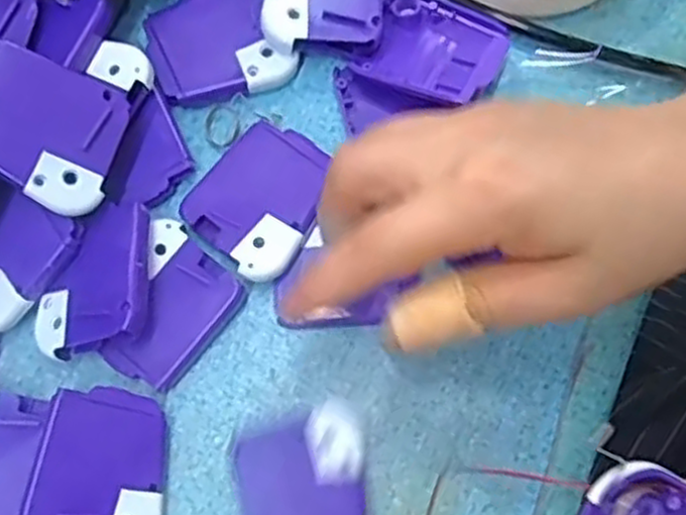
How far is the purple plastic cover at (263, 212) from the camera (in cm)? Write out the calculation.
Edge pixels: (314, 144), (218, 252)
Real size: about 6.2 cm
Size in pixels = sqrt((314 - 218)^2 + (252 - 144)^2) = 144 px
Focal length: about 770 px
Distance = focal length * real size / size in pixels = 770 * 6.2 / 144 = 33.2 cm
